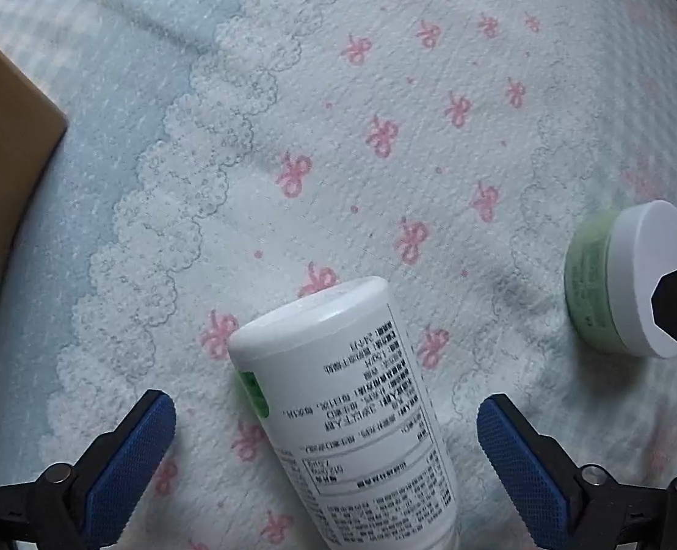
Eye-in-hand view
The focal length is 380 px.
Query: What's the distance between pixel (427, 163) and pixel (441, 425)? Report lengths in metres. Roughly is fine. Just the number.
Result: 0.10
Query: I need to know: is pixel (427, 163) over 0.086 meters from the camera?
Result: yes
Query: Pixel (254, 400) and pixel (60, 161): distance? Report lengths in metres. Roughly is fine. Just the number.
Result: 0.12
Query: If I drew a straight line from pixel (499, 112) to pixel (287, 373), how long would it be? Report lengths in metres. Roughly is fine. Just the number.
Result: 0.14
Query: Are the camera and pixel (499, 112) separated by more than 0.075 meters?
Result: yes
